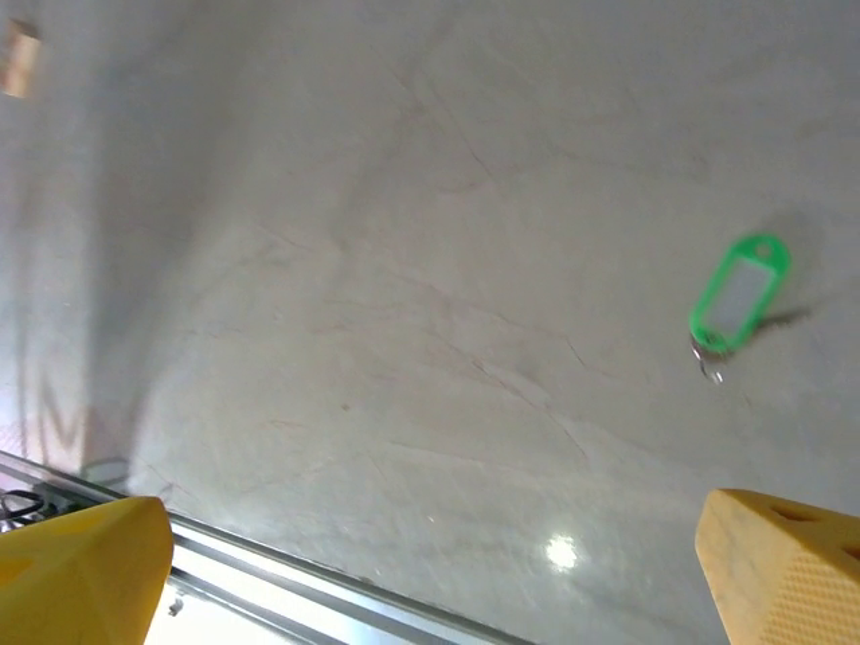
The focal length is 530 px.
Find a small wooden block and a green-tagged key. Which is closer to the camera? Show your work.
Small wooden block: pixel (22, 67), depth ≈ 48.0 cm
Green-tagged key: pixel (727, 315), depth ≈ 21.5 cm
Comparison: 21.5 < 48.0
Answer: green-tagged key
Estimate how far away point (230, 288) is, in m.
0.370
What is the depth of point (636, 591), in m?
0.244
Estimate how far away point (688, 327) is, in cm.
22.4
